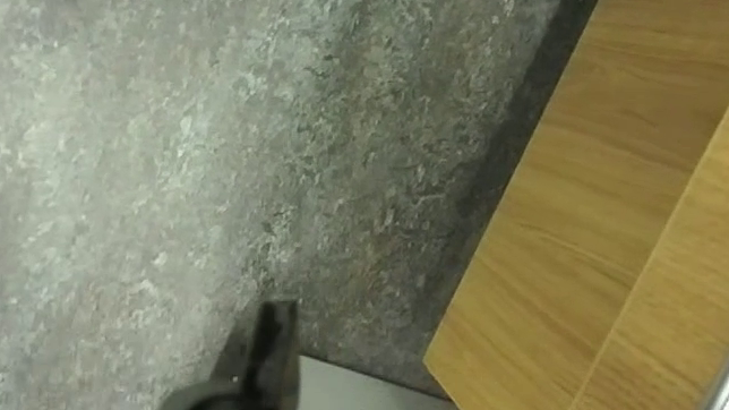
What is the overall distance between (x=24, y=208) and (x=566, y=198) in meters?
0.537

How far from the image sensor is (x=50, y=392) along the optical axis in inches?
35.15

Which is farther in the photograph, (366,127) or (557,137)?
(366,127)

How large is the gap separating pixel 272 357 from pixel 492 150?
2.708 ft

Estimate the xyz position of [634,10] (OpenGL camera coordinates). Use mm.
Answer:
(242, 174, -749)

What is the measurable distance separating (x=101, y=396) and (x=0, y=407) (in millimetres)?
105

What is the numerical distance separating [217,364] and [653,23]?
22.33 inches

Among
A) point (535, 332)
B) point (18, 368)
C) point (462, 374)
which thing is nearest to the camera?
point (535, 332)

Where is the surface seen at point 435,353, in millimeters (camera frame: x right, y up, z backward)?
(71, -150, -832)

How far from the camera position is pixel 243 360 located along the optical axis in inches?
36.41

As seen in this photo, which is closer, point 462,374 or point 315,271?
point 462,374

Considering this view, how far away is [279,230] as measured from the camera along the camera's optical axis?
0.901m

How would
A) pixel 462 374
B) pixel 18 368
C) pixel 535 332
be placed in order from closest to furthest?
pixel 535 332 → pixel 462 374 → pixel 18 368

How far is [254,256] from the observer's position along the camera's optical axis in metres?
0.901

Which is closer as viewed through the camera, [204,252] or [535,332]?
[535,332]

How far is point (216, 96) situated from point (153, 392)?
13.16 inches

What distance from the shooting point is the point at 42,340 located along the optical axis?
2.882 ft

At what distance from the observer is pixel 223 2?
2.739ft

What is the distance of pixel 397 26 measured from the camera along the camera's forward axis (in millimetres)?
879

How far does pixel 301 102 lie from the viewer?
875 millimetres

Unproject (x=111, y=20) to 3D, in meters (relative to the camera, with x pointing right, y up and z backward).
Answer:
(-0.249, 0.181, -0.818)

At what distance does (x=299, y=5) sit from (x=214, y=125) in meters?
0.151

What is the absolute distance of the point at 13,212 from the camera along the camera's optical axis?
84.4 cm
